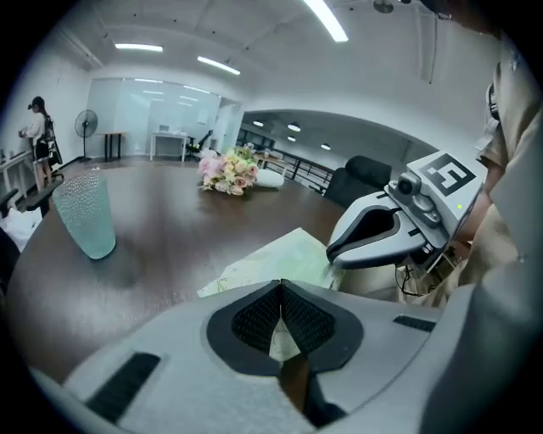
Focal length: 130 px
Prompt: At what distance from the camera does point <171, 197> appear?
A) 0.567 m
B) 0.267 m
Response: B) 0.267 m

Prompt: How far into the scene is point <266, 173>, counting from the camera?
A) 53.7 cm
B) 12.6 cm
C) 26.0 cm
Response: A) 53.7 cm

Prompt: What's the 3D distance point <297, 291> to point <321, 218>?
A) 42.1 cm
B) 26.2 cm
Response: A) 42.1 cm

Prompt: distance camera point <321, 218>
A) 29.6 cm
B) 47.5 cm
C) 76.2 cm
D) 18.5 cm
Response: B) 47.5 cm

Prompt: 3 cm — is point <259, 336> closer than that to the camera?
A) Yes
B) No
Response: B) No

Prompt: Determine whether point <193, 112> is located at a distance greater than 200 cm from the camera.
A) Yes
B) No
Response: A) Yes

